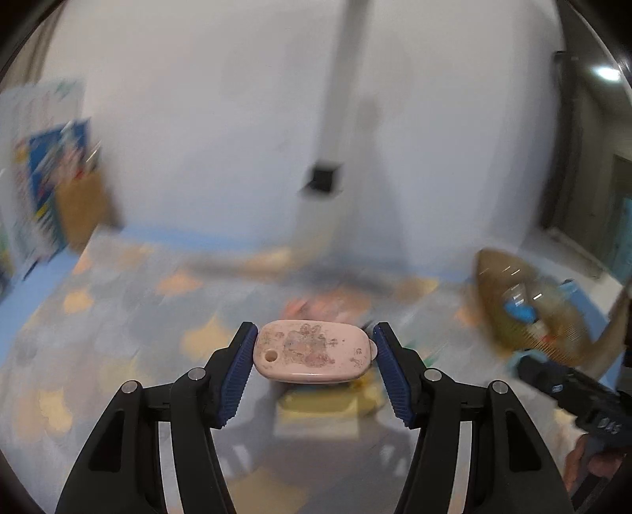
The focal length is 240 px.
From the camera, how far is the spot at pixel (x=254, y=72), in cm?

Approx. 19.9 centimetres.

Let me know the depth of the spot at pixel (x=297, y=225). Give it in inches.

Approx. 12.7 inches.

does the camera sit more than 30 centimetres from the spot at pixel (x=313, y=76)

No.

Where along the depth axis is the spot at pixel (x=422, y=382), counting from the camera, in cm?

Approx. 7.0 centimetres.

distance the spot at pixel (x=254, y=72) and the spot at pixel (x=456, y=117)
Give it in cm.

Approx. 23.7 centimetres.

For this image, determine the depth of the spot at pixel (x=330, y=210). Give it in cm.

Approx. 28.5 centimetres.

